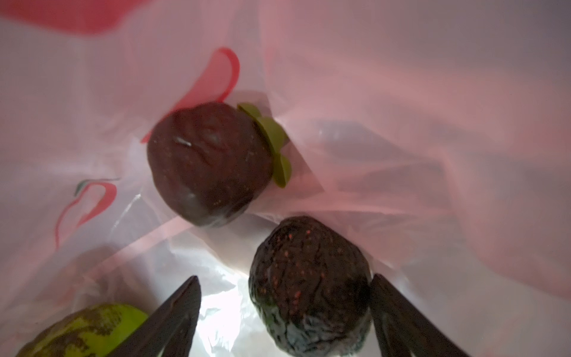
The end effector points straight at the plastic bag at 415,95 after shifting 8.6 centimeters right and 7.2 centimeters up.
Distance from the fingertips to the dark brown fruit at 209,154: 6.7 centimeters.
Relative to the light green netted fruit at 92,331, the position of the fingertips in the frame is higher.
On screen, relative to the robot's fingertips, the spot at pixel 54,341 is lower.
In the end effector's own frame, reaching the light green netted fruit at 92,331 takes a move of 10.5 centimeters left, 3.6 centimeters down and 0.2 centimeters forward.
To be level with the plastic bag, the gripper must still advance 7.1 centimeters.
